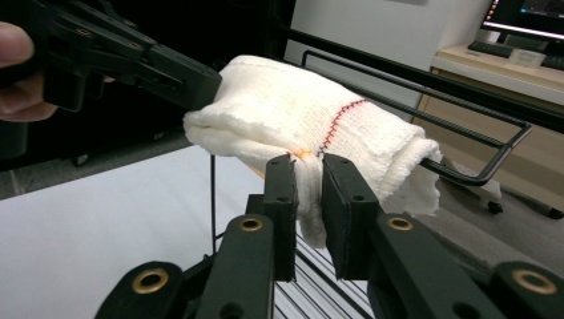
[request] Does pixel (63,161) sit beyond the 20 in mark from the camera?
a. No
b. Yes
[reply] b
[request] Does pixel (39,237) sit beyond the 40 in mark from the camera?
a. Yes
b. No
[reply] b
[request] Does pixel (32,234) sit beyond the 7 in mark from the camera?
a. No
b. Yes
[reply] b
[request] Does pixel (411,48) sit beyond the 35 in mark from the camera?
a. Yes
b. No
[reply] a
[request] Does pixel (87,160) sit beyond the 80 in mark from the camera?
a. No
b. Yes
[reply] a
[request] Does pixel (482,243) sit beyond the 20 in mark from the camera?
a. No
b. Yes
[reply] b
